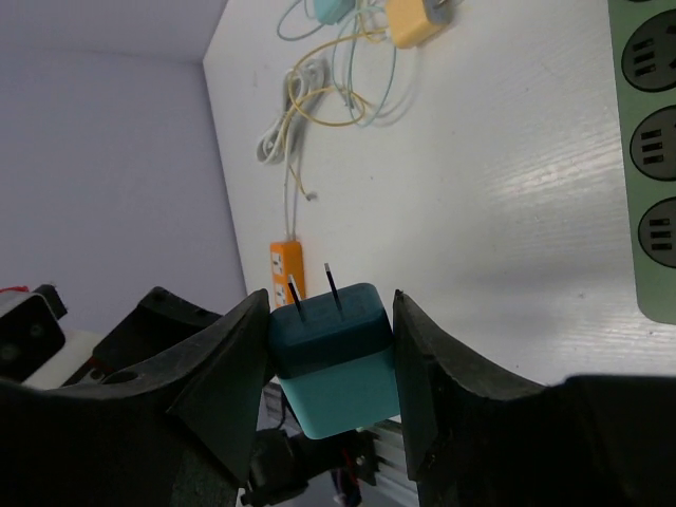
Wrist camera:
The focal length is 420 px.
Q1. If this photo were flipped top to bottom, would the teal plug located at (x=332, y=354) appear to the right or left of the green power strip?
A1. left

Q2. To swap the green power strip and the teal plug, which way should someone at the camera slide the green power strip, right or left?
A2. left

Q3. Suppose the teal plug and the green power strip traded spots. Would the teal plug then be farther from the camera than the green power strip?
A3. yes

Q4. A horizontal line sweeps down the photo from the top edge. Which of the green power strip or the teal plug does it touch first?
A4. the green power strip

